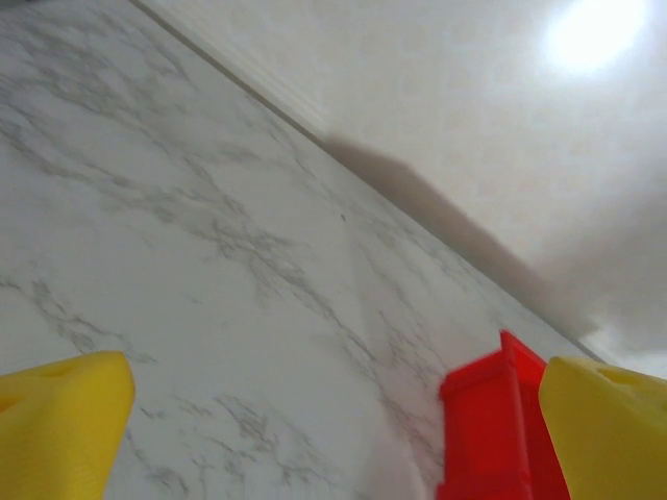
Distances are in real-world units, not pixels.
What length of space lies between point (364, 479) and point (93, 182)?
0.279 metres

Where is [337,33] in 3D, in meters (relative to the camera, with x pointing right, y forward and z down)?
(0.005, 0.426, -0.225)

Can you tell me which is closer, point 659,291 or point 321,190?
point 321,190

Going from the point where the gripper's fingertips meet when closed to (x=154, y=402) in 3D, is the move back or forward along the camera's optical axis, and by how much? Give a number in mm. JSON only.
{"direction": "forward", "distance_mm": 133}

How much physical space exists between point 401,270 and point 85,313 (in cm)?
31.2

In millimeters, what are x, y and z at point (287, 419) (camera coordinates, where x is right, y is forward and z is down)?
(-30, 271, 114)

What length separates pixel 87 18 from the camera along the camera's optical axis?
0.373 meters

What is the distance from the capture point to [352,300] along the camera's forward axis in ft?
1.235

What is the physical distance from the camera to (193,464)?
0.222 meters

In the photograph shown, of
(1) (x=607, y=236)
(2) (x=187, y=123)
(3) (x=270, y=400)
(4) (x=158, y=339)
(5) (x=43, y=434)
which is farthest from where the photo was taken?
(1) (x=607, y=236)

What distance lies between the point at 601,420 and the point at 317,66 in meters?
0.450

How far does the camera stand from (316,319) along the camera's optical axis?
337 millimetres

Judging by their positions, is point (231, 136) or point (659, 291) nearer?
point (231, 136)

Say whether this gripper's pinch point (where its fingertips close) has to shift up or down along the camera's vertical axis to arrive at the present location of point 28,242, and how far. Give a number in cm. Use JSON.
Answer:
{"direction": "up", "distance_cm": 3.3}

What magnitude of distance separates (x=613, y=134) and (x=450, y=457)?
379mm

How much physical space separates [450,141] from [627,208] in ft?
0.777

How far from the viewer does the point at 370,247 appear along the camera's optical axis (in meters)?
0.442

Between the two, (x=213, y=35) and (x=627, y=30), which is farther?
(x=213, y=35)

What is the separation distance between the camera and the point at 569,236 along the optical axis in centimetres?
53.7

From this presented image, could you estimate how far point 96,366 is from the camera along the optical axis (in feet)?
0.272

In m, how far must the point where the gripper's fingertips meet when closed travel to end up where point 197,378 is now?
0.183

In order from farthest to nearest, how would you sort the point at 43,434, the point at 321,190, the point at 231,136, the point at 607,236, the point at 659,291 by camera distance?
1. the point at 659,291
2. the point at 607,236
3. the point at 321,190
4. the point at 231,136
5. the point at 43,434

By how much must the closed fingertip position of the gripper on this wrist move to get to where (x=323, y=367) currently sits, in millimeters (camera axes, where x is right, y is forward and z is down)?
(-8, 218, 62)

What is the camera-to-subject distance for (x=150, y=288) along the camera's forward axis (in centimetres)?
26.5

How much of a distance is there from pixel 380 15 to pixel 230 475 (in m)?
0.418

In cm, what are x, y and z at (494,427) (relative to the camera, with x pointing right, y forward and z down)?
(12.2, 30.5, 13.5)

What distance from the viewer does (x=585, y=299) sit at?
0.603 meters
